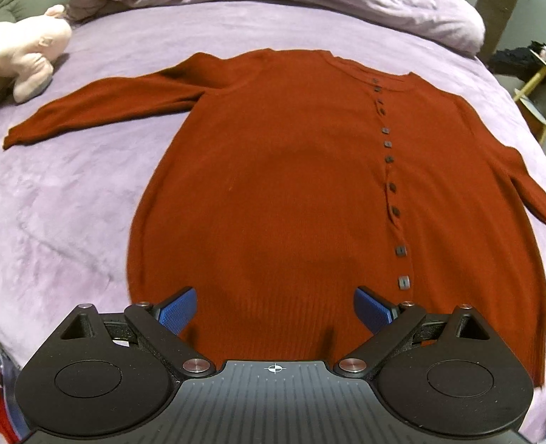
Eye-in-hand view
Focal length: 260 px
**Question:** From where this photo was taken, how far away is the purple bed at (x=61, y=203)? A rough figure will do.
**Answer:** 228 mm

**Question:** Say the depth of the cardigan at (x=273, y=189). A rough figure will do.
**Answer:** 241 mm

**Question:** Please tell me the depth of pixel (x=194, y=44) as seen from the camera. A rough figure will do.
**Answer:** 428 mm

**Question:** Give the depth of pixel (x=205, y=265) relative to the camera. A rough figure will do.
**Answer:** 202 mm

